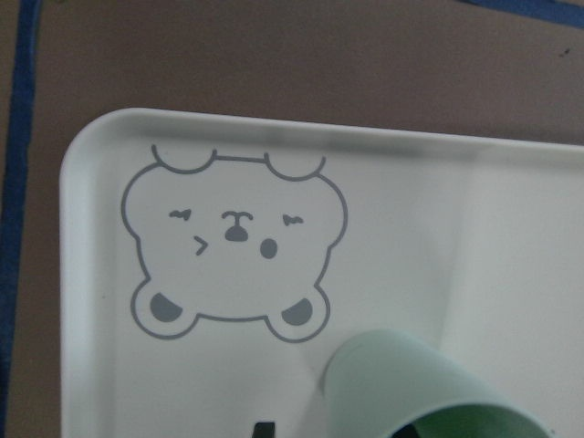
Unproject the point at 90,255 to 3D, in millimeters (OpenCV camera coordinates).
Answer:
(-90, 17, 188)

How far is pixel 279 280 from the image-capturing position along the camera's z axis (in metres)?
0.201

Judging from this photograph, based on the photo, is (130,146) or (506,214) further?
(506,214)

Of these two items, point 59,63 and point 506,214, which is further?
point 506,214

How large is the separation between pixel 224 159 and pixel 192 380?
107 mm

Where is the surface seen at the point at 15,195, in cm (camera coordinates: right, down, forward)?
(-12.2, -1.0, 18.6)

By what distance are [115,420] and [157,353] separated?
3.8 centimetres

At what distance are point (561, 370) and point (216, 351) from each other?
180 mm

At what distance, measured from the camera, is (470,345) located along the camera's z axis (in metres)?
0.215

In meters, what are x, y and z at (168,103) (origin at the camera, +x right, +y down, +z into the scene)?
(-0.055, -0.051, 0.187)

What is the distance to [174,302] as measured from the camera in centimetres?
19.7

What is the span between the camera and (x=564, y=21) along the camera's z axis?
0.656 feet

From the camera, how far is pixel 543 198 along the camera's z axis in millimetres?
208

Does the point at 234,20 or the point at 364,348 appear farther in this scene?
the point at 364,348

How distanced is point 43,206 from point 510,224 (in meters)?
0.220

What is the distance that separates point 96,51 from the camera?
18.1 cm

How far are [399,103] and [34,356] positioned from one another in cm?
20.6

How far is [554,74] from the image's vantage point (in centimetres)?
20.3

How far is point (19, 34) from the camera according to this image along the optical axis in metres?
0.178

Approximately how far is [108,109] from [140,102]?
14 mm

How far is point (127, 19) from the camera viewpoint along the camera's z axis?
18.1 cm
